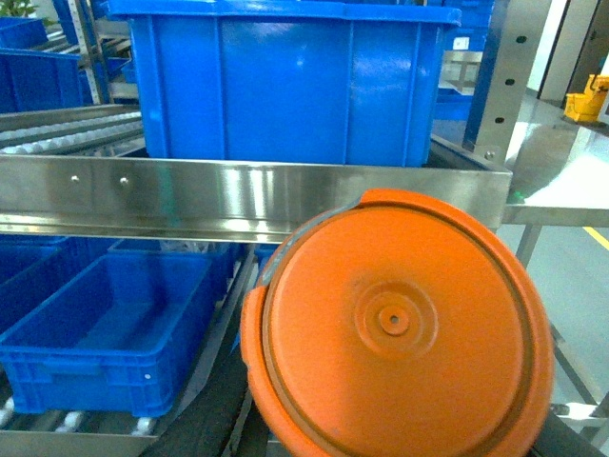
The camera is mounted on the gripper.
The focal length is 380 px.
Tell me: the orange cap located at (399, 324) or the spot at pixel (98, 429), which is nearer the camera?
the orange cap located at (399, 324)
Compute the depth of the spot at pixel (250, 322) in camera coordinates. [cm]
6.7 cm
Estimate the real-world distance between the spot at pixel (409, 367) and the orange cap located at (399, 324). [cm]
0.8 cm
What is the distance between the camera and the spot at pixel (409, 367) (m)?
0.065 m
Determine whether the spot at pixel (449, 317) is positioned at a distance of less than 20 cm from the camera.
yes
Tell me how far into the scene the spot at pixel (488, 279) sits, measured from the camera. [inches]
2.6 in
